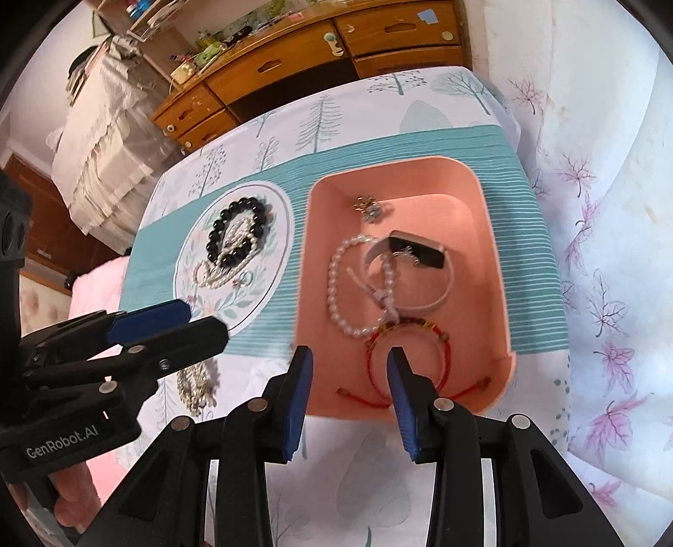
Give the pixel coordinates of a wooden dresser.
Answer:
[321, 52]

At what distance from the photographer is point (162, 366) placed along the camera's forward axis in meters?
0.084

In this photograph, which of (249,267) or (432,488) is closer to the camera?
(432,488)

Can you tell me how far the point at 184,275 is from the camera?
12.33 inches

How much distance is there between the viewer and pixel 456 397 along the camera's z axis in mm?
145

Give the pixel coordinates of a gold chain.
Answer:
(195, 383)

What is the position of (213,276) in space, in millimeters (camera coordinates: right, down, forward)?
(-143, 2, 282)

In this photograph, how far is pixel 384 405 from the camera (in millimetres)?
165

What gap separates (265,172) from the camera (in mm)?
316

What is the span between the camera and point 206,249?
28.9 cm

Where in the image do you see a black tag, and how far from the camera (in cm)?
(423, 254), 17.8 cm

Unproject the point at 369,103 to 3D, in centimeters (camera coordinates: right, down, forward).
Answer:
(4.0, -22.9, 29.6)

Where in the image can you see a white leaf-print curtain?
[594,211]

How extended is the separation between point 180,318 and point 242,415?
100mm

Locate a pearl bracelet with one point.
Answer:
[332, 289]

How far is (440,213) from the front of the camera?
0.661 feet

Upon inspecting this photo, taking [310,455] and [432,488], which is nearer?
[432,488]

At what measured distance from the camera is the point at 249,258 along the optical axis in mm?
265

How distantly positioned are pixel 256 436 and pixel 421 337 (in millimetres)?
136

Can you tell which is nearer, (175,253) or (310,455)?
(310,455)

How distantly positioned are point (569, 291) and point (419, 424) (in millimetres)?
366

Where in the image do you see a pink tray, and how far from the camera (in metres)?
(492,254), 0.138 metres

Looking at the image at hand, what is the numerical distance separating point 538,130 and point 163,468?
1.740ft
